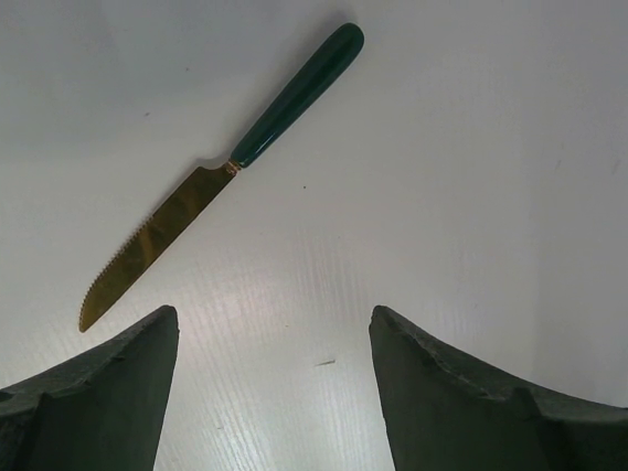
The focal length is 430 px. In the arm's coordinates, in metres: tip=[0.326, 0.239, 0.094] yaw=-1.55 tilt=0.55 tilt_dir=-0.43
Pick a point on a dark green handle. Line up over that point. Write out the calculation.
Dark green handle: at (342, 46)
Going straight down, the gripper lands at: (231, 236)
Offset right in the picture ≈ 0.053 m
Offset up in the picture ≈ 0.088 m
Picture right, in the arm's axes = (cos(yaw), sin(yaw)) = (cos(-1.55), sin(-1.55)) = (0.021, -1.000)
Picture up, in the arm's axes = (-sin(yaw), cos(yaw)) = (1.000, 0.021)
Move = offset right × picture right + offset up × picture up = 0.053 × (0.021, -1.000) + 0.088 × (1.000, 0.021) = (0.089, -0.051) m
Goal = tip + move = (0.326, 0.239) + (0.089, -0.051) = (0.415, 0.188) m
Length of the move = √(0.089² + (-0.051)²) = 0.103 m
Lined up before moving (within 0.02 m)? 0.103 ≥ 0.02, so no
